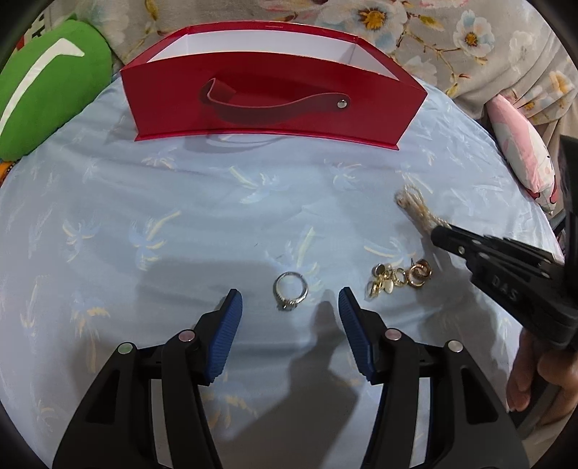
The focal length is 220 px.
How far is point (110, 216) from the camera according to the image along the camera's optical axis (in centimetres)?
13.9

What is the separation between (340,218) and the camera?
0.561ft

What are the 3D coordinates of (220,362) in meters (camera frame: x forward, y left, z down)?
(0.077, 0.028, 0.053)

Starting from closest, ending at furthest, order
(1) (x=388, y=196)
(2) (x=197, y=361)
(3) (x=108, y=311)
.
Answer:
(2) (x=197, y=361) → (3) (x=108, y=311) → (1) (x=388, y=196)

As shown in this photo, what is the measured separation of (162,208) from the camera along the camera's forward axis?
0.152 meters

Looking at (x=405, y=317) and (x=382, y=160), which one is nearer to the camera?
(x=405, y=317)

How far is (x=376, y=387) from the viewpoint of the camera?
10.5 cm

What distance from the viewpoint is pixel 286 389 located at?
0.101m

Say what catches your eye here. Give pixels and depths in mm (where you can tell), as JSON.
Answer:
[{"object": "pink soft toy", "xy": [520, 152]}, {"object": "red open box", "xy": [274, 108], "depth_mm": 165}, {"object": "silver ring", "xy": [290, 291]}, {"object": "floral blanket", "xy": [451, 32]}, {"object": "green cushion", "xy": [47, 97]}]

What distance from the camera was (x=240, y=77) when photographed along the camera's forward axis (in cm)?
16.2

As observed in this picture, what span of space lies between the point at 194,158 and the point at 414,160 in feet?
0.859

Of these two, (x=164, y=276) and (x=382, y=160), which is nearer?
(x=164, y=276)

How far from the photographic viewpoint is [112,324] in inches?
3.91

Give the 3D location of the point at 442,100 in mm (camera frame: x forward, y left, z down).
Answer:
(409, -414, -362)

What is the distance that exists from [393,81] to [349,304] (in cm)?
21.3

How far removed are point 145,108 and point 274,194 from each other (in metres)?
0.169

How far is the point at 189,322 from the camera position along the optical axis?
113mm

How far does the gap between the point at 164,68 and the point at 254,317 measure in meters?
0.220
